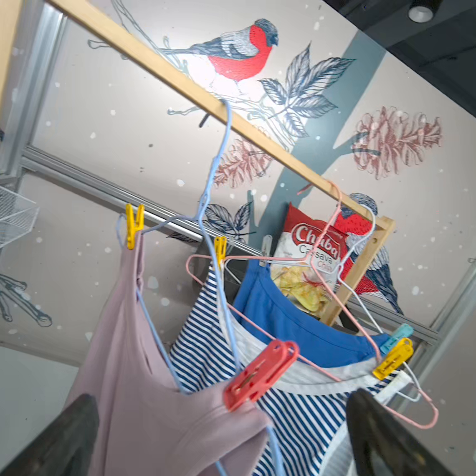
Q: Does the red clothespin at x=275, y=359 miss out on being the more distant of it and the yellow clothespin at x=401, y=352 from the lens?
[A] no [B] yes
A: [B] yes
Q: Which of the red clothespin at x=275, y=359 or the yellow clothespin at x=401, y=352 does not have the other one to its right, from the camera's view?
[A] the yellow clothespin [B] the red clothespin
A: [A] the yellow clothespin
Q: Suppose something hits the yellow clothespin at x=401, y=352 on the side next to the red clothespin at x=275, y=359. Does the yellow clothespin at x=401, y=352 move right or left in the image?
[A] left [B] right
A: [B] right
